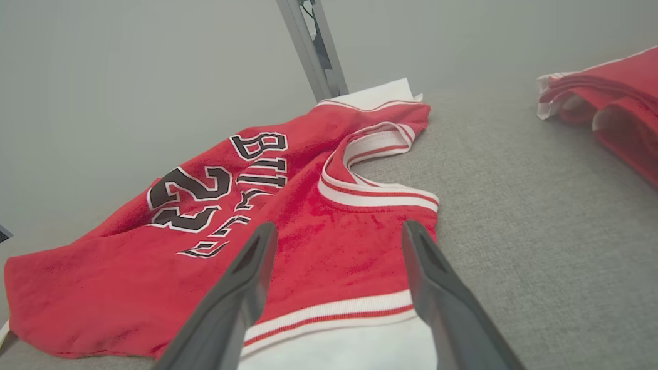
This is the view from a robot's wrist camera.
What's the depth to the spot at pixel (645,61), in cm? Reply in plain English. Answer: The spot at pixel (645,61) has a depth from the camera of 19 centimeters.
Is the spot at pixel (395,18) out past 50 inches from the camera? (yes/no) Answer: no
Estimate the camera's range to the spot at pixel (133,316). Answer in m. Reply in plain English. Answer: The distance between the lens and the spot at pixel (133,316) is 0.20 meters.
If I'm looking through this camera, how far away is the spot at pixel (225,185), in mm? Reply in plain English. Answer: The z-distance from the camera to the spot at pixel (225,185) is 302 millimeters.
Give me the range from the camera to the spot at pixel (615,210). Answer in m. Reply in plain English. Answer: The z-distance from the camera to the spot at pixel (615,210) is 0.16 meters.
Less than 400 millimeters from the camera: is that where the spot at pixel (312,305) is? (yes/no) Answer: yes
